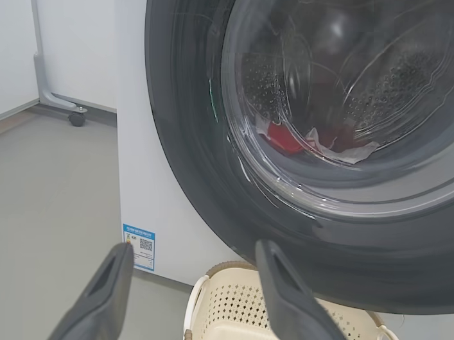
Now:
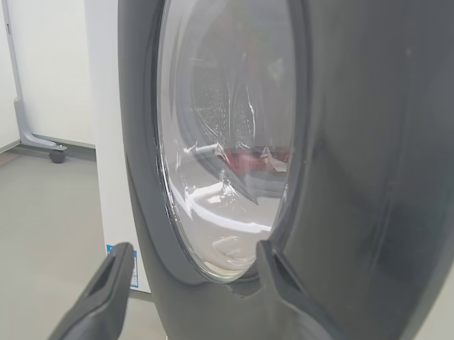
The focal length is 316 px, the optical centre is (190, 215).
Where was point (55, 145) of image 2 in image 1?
[75, 106]
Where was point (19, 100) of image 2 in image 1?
[39, 55]
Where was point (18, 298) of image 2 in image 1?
[28, 272]
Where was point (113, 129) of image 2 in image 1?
[139, 95]
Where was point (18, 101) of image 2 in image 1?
[38, 56]
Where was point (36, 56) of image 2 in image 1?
[59, 7]
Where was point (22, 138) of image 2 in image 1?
[40, 97]
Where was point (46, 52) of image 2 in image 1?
[70, 3]
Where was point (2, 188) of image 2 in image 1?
[18, 151]
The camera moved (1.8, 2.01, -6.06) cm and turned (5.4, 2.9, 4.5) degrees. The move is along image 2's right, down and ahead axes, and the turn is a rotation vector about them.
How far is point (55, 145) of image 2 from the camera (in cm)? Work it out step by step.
Same point in image 1: (75, 106)
Lens distortion: small
Corrected for the turn = (75, 106) rotated by (-5.4, -2.9, -4.5) degrees = (53, 146)
Shift in x = 53 − 55 = -2 px, too small to triangulate
Depth ≈ 115.4 cm
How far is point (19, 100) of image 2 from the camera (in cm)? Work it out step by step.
Same point in image 1: (39, 55)
Lens distortion: small
Corrected for the turn = (39, 55) rotated by (-5.4, -2.9, -4.5) degrees = (15, 100)
Shift in x = 15 − 19 = -4 px, too small to triangulate
Depth ≈ 110.1 cm
